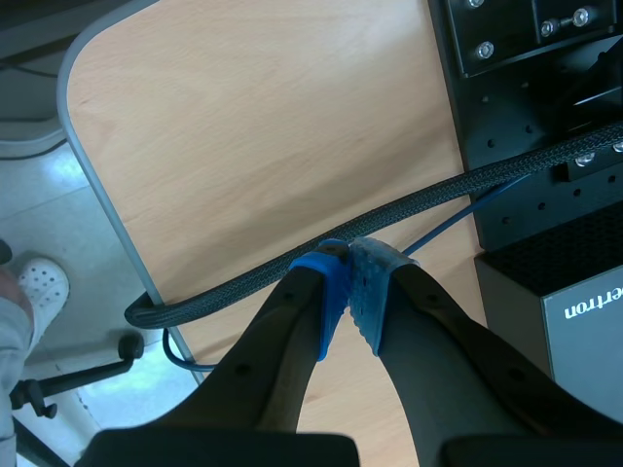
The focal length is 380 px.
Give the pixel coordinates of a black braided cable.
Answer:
(263, 275)

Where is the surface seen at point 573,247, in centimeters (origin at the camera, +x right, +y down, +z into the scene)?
(18.0, 0.5, 26.3)

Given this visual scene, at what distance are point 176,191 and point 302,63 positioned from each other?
11.6cm

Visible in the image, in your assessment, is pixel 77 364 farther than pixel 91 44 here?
Yes

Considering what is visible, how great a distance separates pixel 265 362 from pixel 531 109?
0.276 metres

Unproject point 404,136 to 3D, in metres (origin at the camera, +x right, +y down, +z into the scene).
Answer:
(0.063, -0.072, 0.266)

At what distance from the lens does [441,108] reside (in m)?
0.263

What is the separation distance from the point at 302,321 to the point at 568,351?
0.764 ft

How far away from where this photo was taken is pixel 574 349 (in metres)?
0.243

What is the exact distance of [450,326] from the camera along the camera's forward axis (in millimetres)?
80

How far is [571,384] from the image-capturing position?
0.251 m

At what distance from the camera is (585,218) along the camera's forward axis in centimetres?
29.0

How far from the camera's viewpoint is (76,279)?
992 mm

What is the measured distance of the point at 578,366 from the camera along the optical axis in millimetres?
248

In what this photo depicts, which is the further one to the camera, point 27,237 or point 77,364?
point 77,364

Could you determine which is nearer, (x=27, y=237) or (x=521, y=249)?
(x=521, y=249)

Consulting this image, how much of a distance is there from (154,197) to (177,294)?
0.071 metres

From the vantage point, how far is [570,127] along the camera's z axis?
0.886 feet
